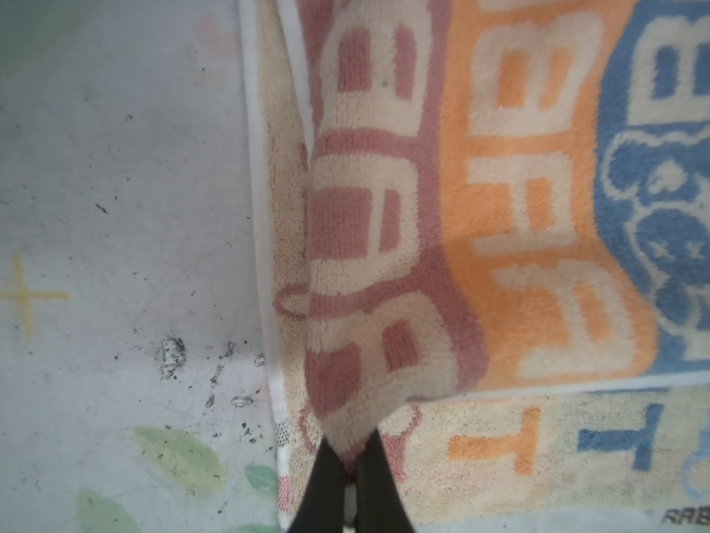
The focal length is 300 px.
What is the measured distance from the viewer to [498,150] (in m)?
0.105

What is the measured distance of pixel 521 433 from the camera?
14.1 centimetres

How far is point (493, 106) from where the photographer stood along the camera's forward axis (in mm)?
101

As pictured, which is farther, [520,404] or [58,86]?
[520,404]

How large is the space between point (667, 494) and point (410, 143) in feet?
0.671

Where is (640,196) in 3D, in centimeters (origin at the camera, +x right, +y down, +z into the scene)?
(10.5, -2.4, 11.1)

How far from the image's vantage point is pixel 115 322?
0.395 ft

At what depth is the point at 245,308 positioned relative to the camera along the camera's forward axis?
123 mm

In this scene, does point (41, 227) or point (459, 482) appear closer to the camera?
point (41, 227)

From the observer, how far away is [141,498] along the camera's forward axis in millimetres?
138

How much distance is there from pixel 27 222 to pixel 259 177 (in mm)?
89

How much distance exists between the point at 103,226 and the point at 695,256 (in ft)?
0.732

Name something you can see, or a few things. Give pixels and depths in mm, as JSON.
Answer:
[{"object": "striped towel", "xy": [535, 208], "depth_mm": 110}]

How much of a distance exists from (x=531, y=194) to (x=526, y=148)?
0.050 ft

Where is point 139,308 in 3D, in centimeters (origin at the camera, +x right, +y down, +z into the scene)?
(-8.7, 1.6, 12.0)

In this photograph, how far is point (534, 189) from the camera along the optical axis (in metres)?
0.109

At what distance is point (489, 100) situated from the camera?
0.331 ft
